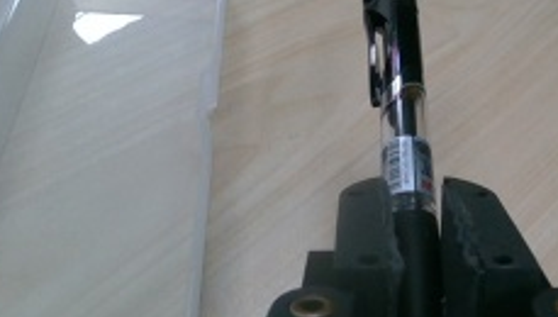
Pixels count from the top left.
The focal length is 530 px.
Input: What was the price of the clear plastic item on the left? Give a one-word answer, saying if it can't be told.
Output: Unknown
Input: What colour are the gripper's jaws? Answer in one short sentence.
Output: The gripper's jaws are black.
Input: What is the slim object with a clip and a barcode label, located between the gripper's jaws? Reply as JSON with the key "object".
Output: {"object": "pen"}
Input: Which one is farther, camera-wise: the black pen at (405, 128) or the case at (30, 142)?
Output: the case
